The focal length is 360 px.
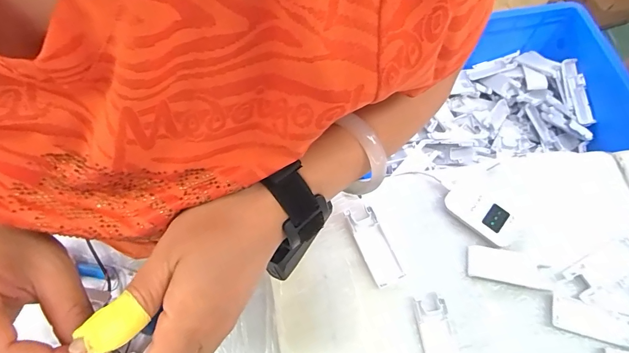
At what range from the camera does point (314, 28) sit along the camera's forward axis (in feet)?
0.470

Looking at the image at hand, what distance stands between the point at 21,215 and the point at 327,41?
0.596ft

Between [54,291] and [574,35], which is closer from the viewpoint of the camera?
[54,291]

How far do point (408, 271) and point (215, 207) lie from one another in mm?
322

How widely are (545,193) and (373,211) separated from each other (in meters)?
0.260

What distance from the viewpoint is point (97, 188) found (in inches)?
7.88

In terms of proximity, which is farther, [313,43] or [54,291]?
[54,291]

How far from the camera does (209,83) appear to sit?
17.0cm

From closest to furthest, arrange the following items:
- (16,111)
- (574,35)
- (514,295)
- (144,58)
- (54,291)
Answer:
(144,58), (16,111), (54,291), (514,295), (574,35)

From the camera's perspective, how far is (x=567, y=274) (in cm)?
45.7

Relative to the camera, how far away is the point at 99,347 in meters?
0.164

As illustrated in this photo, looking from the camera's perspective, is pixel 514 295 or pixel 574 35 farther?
pixel 574 35

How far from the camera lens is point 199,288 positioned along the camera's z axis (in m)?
0.181

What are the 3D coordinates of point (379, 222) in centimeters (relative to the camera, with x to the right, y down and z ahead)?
(8.5, 6.0, 46.9)

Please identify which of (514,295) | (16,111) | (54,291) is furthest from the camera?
(514,295)

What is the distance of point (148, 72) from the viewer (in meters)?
0.150

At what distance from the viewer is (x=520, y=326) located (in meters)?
0.441

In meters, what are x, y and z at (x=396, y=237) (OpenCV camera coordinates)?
(0.107, 0.080, 0.466)

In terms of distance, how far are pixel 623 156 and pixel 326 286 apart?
49.1 centimetres

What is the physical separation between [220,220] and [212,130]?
5.0 centimetres

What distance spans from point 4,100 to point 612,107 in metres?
0.913

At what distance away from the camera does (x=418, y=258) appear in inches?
18.17

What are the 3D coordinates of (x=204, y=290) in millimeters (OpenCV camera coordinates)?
(-56, 58, 182)
